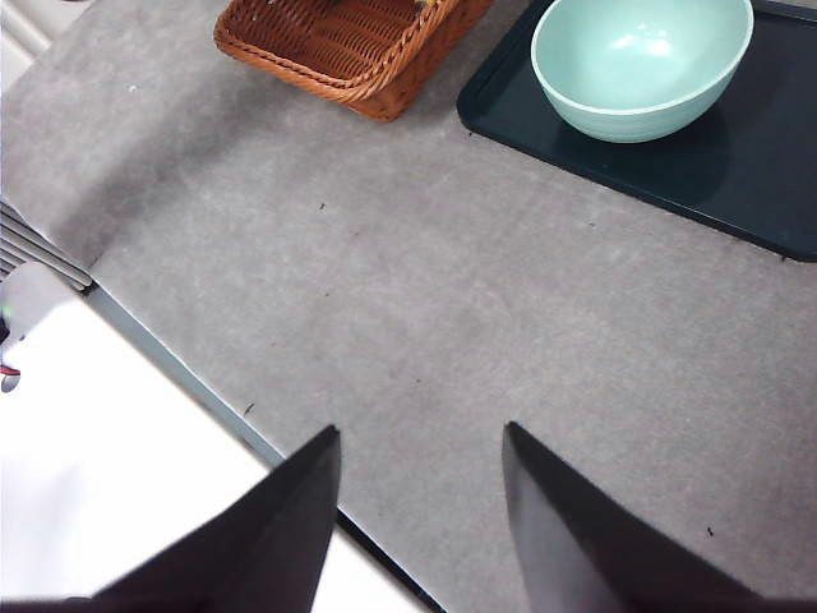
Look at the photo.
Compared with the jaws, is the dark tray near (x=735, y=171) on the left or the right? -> The dark tray near (x=735, y=171)? right.
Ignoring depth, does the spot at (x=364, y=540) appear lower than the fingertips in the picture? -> Yes.
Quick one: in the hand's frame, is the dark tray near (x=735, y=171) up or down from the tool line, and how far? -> Move 2.2 centimeters up.
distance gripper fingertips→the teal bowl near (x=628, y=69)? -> About 35.5 centimeters.
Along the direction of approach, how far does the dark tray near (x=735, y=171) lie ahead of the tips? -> About 23.9 centimeters along the axis.
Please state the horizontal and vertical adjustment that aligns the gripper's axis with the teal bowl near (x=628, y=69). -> Shift 14.1 centimeters right and 7.9 centimeters up.
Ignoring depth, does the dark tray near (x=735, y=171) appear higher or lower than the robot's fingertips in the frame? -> In the frame, the dark tray near (x=735, y=171) appears higher than the robot's fingertips.
